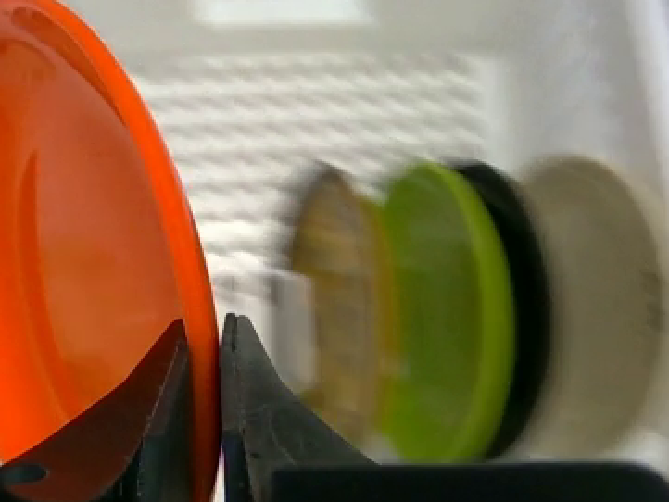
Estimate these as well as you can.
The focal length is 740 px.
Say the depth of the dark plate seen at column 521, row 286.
About 31.4 cm
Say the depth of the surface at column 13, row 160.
About 21.2 cm
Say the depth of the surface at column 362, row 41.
About 47.4 cm
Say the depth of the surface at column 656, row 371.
About 32.0 cm
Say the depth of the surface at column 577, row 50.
About 40.3 cm
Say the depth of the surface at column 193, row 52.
About 45.7 cm
